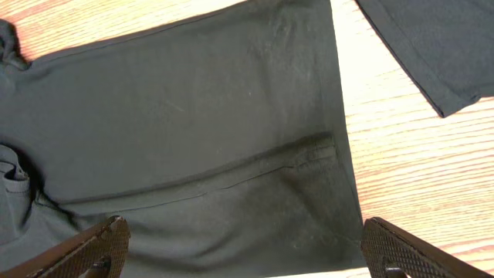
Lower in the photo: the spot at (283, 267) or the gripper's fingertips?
In the photo, the spot at (283, 267) appears lower than the gripper's fingertips.
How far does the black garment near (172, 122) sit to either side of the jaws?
Roughly 8.6 centimetres to the left.
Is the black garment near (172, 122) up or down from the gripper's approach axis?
The gripper should go down.
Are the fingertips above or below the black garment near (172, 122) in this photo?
In the photo, the fingertips are below the black garment near (172, 122).
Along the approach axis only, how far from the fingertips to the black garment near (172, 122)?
Approximately 20.4 centimetres.
